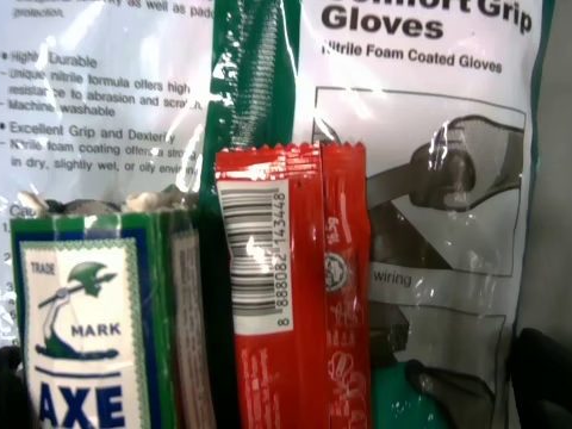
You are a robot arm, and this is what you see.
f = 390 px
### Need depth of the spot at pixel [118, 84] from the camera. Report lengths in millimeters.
89 mm

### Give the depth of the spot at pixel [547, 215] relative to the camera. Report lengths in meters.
0.102 m

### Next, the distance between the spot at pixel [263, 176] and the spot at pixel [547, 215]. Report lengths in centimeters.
8.1 cm

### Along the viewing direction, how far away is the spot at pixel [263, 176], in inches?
3.1 in

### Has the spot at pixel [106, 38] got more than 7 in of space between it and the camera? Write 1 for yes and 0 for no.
0

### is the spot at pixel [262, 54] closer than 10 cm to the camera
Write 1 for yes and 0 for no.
1

